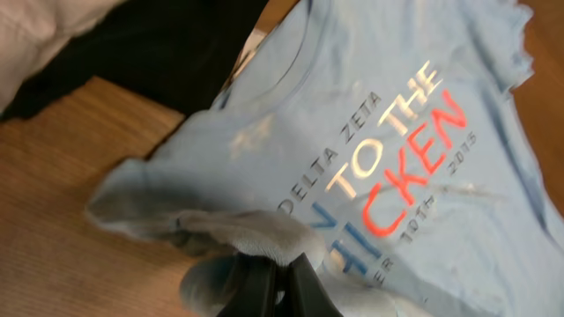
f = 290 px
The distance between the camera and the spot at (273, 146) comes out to 24 cm.
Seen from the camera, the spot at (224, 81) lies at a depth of 22 cm.
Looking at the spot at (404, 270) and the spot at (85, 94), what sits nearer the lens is the spot at (85, 94).
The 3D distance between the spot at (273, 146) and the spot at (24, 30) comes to 17 cm.
